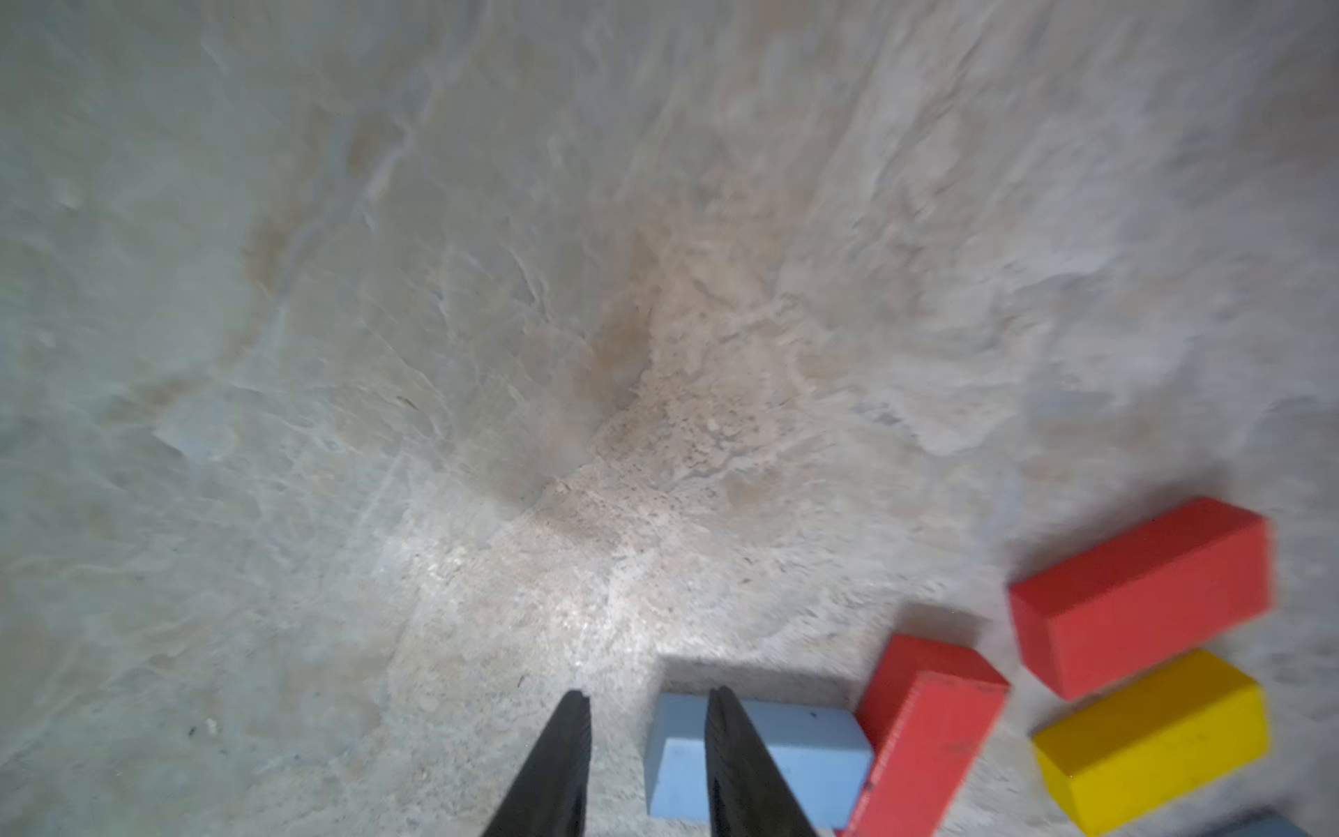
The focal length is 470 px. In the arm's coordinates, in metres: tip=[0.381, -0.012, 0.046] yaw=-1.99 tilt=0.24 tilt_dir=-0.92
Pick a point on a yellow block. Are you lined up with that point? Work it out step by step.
Yellow block: at (1183, 725)
Spot straight below the gripper: (638, 611)
Error right in the image ≈ 0.158 m
Error up in the image ≈ -0.038 m
Image right, in the arm's axes = (cos(yaw), sin(yaw)) = (cos(-1.99), sin(-1.99)) = (-0.407, -0.913)
Image up, in the arm's axes = (-sin(yaw), cos(yaw)) = (0.913, -0.407)
Move = error right × image right + error up × image up = 0.158 × (-0.407, -0.913) + (-0.038) × (0.913, -0.407) = (-0.099, -0.129) m
Target = tip + move = (0.381, -0.012) + (-0.099, -0.129) = (0.282, -0.141) m
Distance to move = √((-0.099)² + (-0.129)²) = 0.163 m
Lined up (within 0.02 m)? 0.163 ≥ 0.02, so no
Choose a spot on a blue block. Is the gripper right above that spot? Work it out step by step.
Blue block: at (816, 742)
Spot straight below the gripper: (638, 611)
Error right in the image ≈ 0.047 m
Error up in the image ≈ -0.035 m
Image right, in the arm's axes = (cos(yaw), sin(yaw)) = (cos(-1.99), sin(-1.99)) = (-0.407, -0.913)
Image up, in the arm's axes = (-sin(yaw), cos(yaw)) = (0.913, -0.407)
Move = error right × image right + error up × image up = 0.047 × (-0.407, -0.913) + (-0.035) × (0.913, -0.407) = (-0.051, -0.029) m
Target = tip + move = (0.381, -0.012) + (-0.051, -0.029) = (0.330, -0.041) m
Distance to move = √((-0.051)² + (-0.029)²) = 0.059 m
Lined up (within 0.02 m)? 0.059 ≥ 0.02, so no
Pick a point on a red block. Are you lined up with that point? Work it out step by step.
Red block: at (1151, 594)
Spot straight below the gripper: (638, 611)
Error right in the image ≈ 0.131 m
Error up in the image ≈ 0.006 m
Image right, in the arm's axes = (cos(yaw), sin(yaw)) = (cos(-1.99), sin(-1.99)) = (-0.407, -0.913)
Image up, in the arm's axes = (-sin(yaw), cos(yaw)) = (0.913, -0.407)
Move = error right × image right + error up × image up = 0.131 × (-0.407, -0.913) + 0.006 × (0.913, -0.407) = (-0.048, -0.122) m
Target = tip + move = (0.381, -0.012) + (-0.048, -0.122) = (0.333, -0.134) m
Distance to move = √((-0.048)² + (-0.122)²) = 0.131 m
Lined up (within 0.02 m)? 0.131 ≥ 0.02, so no
